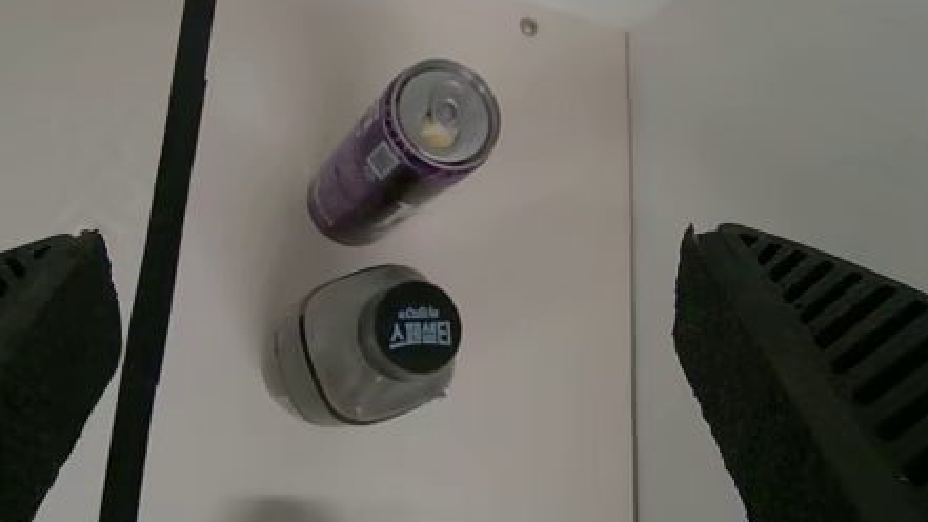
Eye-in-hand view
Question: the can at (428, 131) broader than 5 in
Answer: No.

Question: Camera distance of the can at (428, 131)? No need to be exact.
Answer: That's 15 in.

